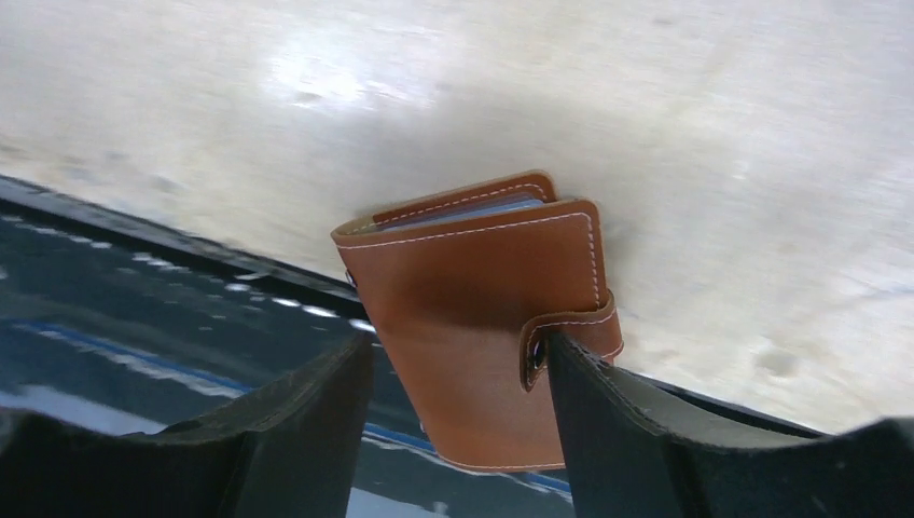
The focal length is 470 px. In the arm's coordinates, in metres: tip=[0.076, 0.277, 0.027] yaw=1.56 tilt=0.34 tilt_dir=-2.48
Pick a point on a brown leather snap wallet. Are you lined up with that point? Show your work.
Brown leather snap wallet: at (474, 263)
Spot straight below the gripper: (461, 343)
Error right in the picture ≈ 0.004 m
Error up in the picture ≈ 0.029 m
Picture right, in the arm's axes = (cos(yaw), sin(yaw)) = (cos(1.56), sin(1.56)) = (0.011, 1.000)
Picture up, in the arm's axes = (-sin(yaw), cos(yaw)) = (-1.000, 0.011)
Move = error right × picture right + error up × picture up = 0.004 × (0.011, 1.000) + 0.029 × (-1.000, 0.011) = (-0.029, 0.004) m
Goal = tip + move = (0.076, 0.277) + (-0.029, 0.004) = (0.047, 0.281) m
Length of the move = √((-0.029)² + 0.004²) = 0.029 m
Lined up (within 0.02 m)? 0.029 ≥ 0.02, so no
